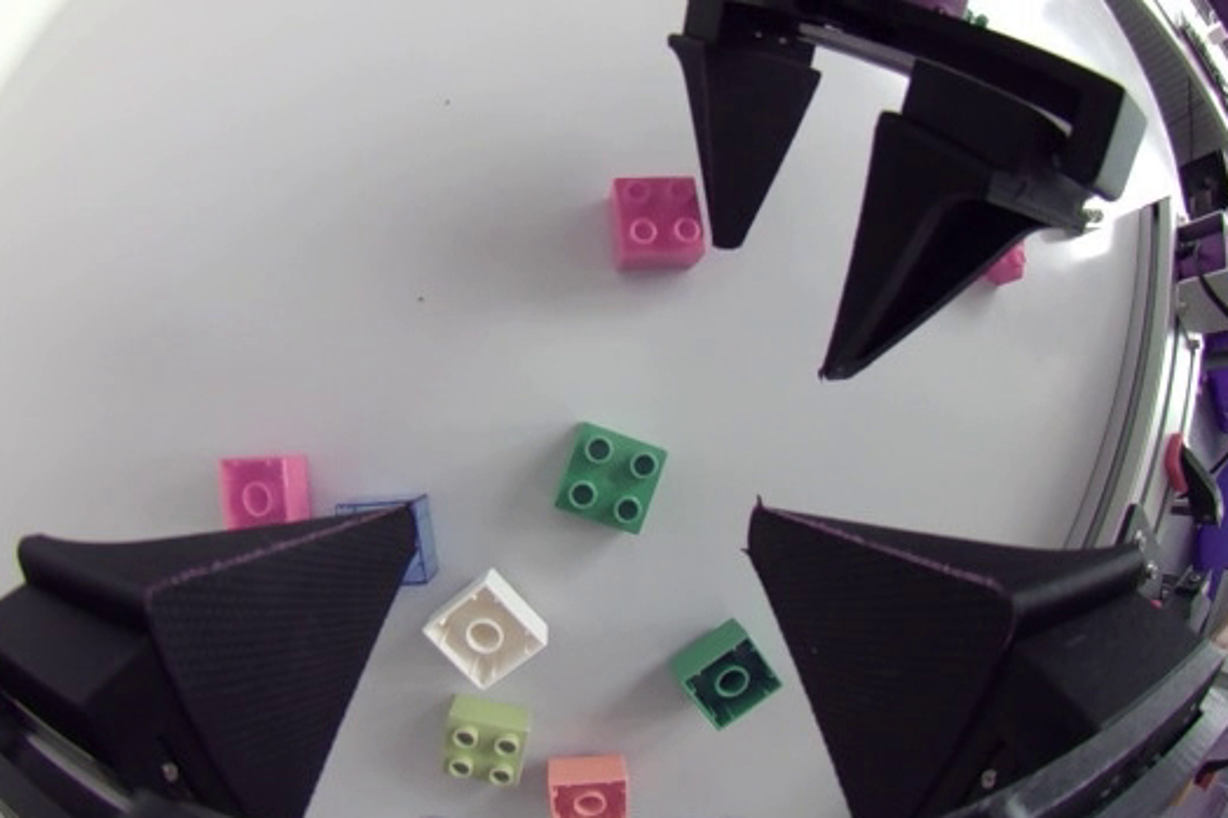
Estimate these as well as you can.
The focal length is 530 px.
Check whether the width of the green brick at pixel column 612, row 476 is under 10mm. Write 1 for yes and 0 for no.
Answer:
0
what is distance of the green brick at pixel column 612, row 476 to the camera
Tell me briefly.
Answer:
Maybe 177mm.
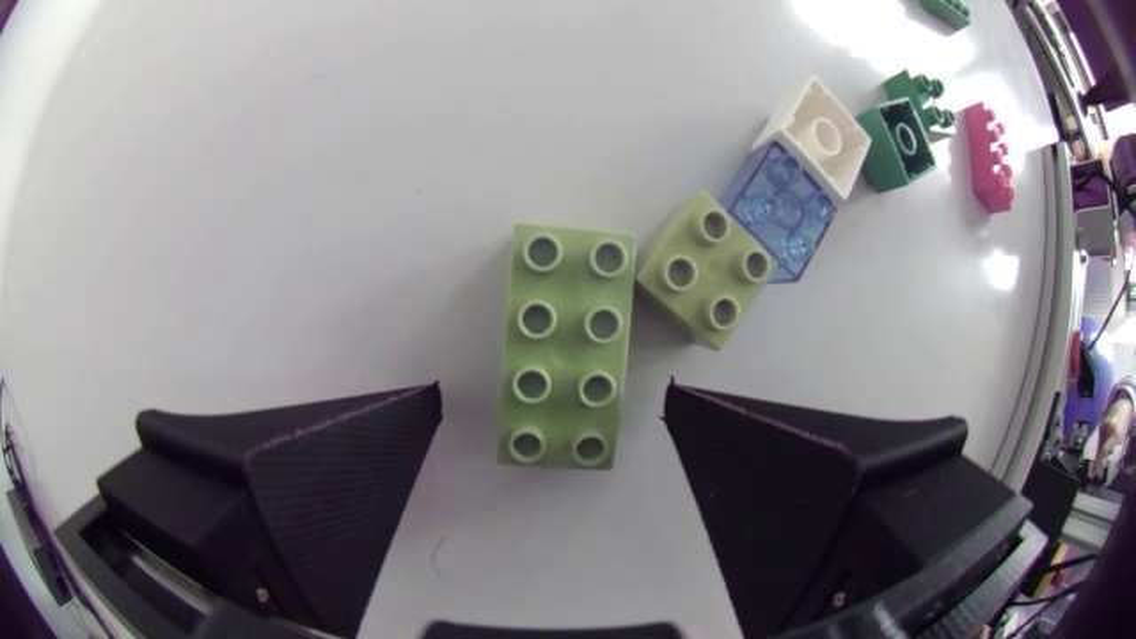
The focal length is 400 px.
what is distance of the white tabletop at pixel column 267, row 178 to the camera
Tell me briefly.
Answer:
Maybe 116mm.
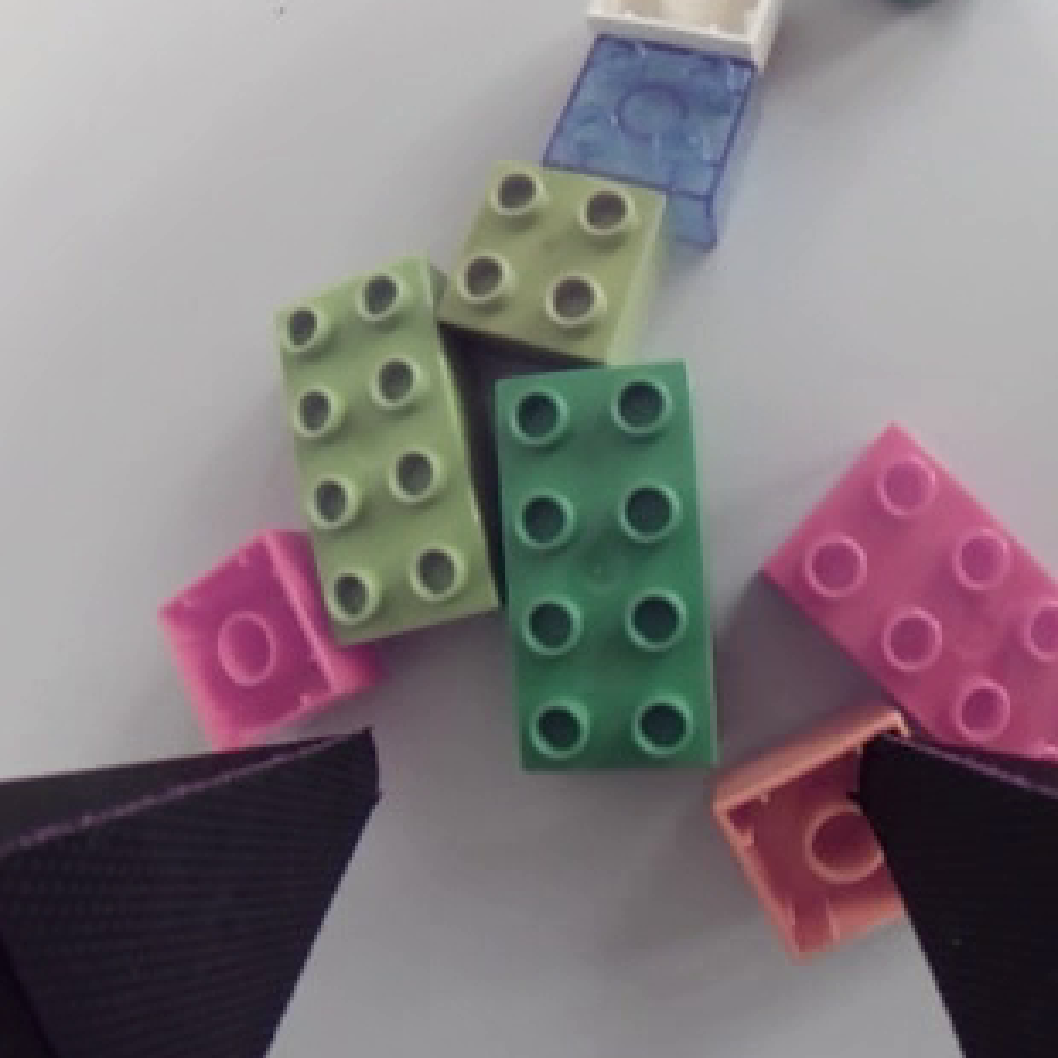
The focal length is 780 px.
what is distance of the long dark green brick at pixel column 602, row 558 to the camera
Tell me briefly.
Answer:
Maybe 116mm.
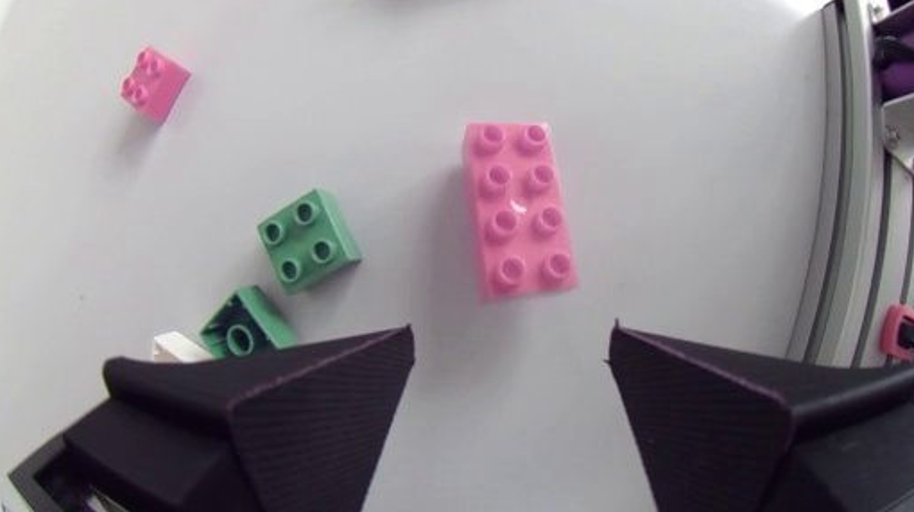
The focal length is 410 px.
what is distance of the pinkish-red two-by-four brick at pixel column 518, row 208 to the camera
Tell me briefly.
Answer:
Maybe 146mm.
